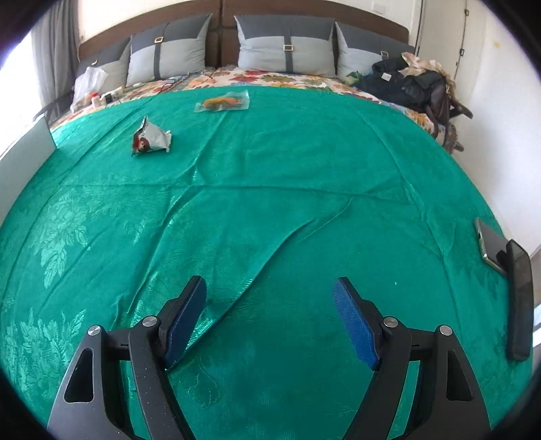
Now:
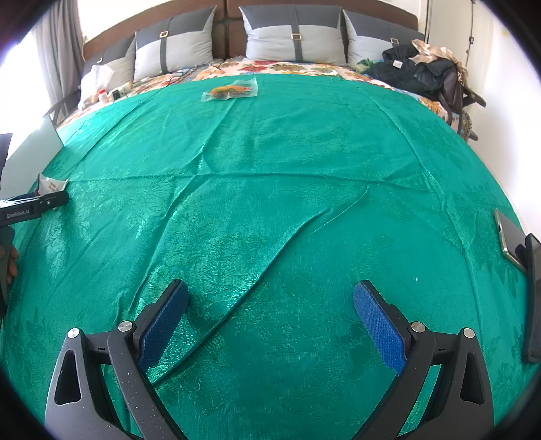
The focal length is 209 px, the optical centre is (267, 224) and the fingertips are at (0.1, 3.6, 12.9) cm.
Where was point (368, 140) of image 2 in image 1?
[353, 155]
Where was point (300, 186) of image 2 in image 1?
[288, 198]
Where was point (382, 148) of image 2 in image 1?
[366, 162]
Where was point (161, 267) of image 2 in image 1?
[159, 272]
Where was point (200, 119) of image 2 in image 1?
[193, 130]
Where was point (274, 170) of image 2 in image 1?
[264, 183]
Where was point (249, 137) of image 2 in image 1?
[240, 151]
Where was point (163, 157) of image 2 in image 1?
[159, 166]
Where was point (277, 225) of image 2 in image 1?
[267, 234]
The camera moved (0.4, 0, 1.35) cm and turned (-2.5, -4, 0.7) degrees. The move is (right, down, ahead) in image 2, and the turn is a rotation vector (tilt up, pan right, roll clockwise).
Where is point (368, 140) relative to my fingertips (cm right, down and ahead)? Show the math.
Same point in image 1: (353, 155)
Lens distortion: too large to triangulate
Estimated depth ≈ 21.0 cm
Right of the camera ≈ 11.8 cm
Down from the camera ≈ -9.8 cm
From the fingertips = (right, down, depth) − fingertips = (11.8, -9.8, 21.0) − (0.1, 3.6, 12.9) = (11.7, -13.4, 8.1) cm
Would the fingertips close on that exact spot? no
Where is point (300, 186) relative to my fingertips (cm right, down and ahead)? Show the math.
Same point in image 1: (288, 198)
Lens distortion: small
Corrected for the turn = (288, 198) rotated by (2.5, 4, -0.7) degrees = (303, 188)
Shift in x = 303 − 300 = 3 px, too small to triangulate
Estimated depth ≈ 16.3 cm
Right of the camera = (x − centre x) × depth / focal length = (300 − 267) × 16.3 / 209 = 2.6 cm
Down from the camera = (y − centre y) × depth / focal length = (186 − 224) × 16.3 / 209 = -3.0 cm
From the fingertips = (right, down, depth) − fingertips = (2.6, -3.0, 16.3) − (0.1, 3.6, 12.9) = (2.5, -6.6, 3.4) cm
Would the fingertips close on that exact spot? no
